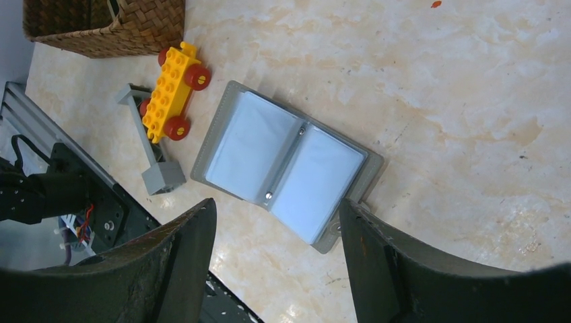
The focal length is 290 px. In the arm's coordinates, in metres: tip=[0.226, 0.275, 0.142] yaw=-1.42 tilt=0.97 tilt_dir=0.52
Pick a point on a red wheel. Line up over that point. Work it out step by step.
Red wheel: at (196, 74)
Spot straight below the gripper: (340, 188)
Error right in the image: about -0.155 m
Error up in the image: about 0.117 m
Image right, in the arm's axes = (cos(yaw), sin(yaw)) = (cos(-1.42), sin(-1.42)) = (0.150, -0.989)
Image up, in the arm's axes = (-sin(yaw), cos(yaw)) = (0.989, 0.150)
Move = error right * image right + error up * image up = -0.155 * (0.150, -0.989) + 0.117 * (0.989, 0.150) = (0.092, 0.171) m
New position = tip + move = (0.226, 0.275) + (0.092, 0.171) = (0.318, 0.446) m
Distance to move = sqrt(0.092^2 + 0.171^2) = 0.194 m
Lined up already (within 0.02 m)? 0.194 >= 0.02, so no
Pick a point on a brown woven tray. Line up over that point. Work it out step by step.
Brown woven tray: at (122, 33)
Spot straight below the gripper: (340, 188)
Error right in the image: about -0.216 m
Error up in the image: about 0.155 m
Image right, in the arm's axes = (cos(yaw), sin(yaw)) = (cos(-1.42), sin(-1.42)) = (0.150, -0.989)
Image up, in the arm's axes = (-sin(yaw), cos(yaw)) = (0.989, 0.150)
Move = error right * image right + error up * image up = -0.216 * (0.150, -0.989) + 0.155 * (0.989, 0.150) = (0.121, 0.237) m
New position = tip + move = (0.226, 0.275) + (0.121, 0.237) = (0.347, 0.512) m
Distance to move = sqrt(0.121^2 + 0.237^2) = 0.266 m
Lined up already (within 0.02 m)? 0.266 >= 0.02, so no
